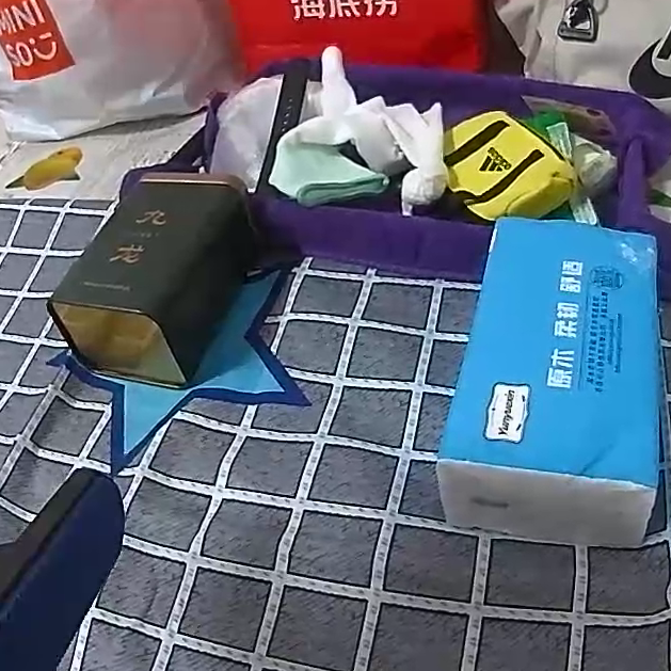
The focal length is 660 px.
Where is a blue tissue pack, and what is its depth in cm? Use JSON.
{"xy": [552, 435], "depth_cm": 24.5}
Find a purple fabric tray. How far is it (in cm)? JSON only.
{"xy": [368, 233], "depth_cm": 39.4}
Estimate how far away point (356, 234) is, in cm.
39.8
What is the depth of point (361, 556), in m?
0.27
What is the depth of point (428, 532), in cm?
27.6
